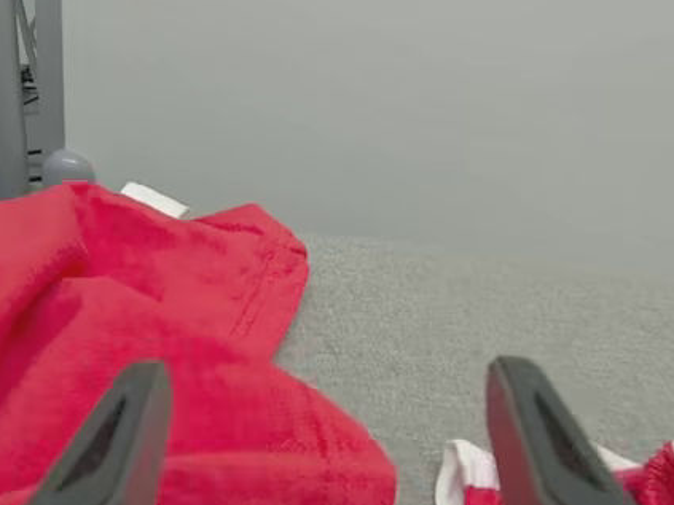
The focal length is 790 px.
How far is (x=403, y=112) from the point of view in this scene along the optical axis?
0.600m

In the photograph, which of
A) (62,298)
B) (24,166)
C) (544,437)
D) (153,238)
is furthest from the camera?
(24,166)

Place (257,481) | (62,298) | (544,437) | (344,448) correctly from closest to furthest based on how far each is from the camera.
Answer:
(544,437) < (257,481) < (344,448) < (62,298)

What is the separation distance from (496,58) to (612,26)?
8.4 centimetres

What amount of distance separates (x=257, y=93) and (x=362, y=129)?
0.085 m

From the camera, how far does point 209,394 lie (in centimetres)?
21.5

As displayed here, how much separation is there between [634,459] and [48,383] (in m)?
0.186

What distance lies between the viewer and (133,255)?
28.8 cm

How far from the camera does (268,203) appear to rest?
641 mm

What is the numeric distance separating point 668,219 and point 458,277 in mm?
400

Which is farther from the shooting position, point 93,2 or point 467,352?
point 93,2

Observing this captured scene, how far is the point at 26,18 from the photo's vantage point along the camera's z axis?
0.540 meters

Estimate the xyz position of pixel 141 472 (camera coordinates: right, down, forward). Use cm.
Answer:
(-2.3, 2.5, 9.0)

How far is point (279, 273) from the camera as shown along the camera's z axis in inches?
11.81

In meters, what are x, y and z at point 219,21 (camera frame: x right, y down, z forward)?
(-0.084, -0.162, 0.549)

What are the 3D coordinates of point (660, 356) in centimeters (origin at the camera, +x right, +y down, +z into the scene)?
(13.0, 4.2, 32.5)

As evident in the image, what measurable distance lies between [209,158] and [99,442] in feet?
1.772

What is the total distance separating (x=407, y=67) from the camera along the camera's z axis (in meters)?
0.579

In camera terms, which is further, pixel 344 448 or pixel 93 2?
pixel 93 2

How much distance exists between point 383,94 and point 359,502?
1.452 feet

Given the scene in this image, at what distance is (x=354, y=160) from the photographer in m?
0.622

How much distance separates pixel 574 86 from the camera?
1.959ft

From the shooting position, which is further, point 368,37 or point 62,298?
point 368,37
